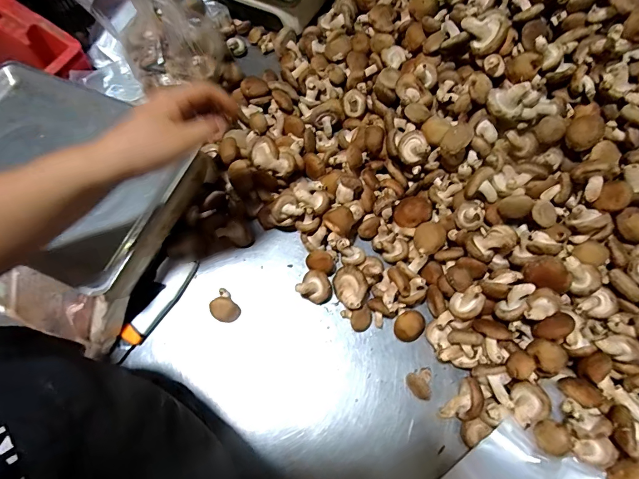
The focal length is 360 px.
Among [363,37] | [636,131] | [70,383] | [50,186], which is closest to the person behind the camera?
[70,383]

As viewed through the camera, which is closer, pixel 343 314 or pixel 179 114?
pixel 179 114

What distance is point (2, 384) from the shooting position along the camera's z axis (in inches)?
7.84

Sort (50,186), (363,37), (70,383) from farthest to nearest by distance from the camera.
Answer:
(363,37), (50,186), (70,383)

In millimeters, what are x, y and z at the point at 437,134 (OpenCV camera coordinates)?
(167, -148, 503)

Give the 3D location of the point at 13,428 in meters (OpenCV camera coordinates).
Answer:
(-0.158, 0.098, 0.184)

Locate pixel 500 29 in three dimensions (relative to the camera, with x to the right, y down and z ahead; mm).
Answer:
(247, -286, 484)

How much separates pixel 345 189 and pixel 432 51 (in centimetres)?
25.2

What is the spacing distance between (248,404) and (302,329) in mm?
118

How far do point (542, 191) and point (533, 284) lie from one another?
0.455ft

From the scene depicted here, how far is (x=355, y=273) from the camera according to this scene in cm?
48.8

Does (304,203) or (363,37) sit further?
(363,37)

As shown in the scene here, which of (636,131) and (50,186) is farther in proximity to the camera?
(636,131)

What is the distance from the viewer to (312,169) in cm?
56.9

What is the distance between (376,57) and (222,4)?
0.32m

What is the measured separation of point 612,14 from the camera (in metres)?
0.47

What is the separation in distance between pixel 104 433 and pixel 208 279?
1.008 ft

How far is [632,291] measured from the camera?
1.377ft

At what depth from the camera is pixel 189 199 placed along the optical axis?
0.50 metres

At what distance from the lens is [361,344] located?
49.4 centimetres

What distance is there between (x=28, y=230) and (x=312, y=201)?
31.4 centimetres

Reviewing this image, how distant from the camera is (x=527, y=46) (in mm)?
495

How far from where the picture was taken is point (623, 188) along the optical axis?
1.385 ft
